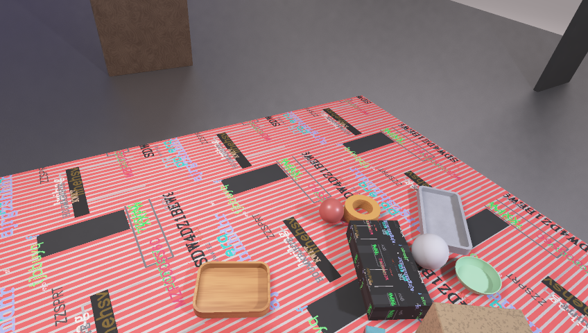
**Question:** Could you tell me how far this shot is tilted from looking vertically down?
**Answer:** Approximately 52°

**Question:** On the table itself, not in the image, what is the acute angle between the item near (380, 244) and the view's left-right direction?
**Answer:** Approximately 85°

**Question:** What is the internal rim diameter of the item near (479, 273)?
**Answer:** Approximately 56 mm

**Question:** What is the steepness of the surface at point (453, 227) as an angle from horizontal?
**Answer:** Approximately 0°

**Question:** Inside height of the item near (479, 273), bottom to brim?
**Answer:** Approximately 10 mm

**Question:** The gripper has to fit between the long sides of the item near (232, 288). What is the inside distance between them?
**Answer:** Approximately 63 mm

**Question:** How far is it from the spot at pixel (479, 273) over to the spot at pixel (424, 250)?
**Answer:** Approximately 93 mm

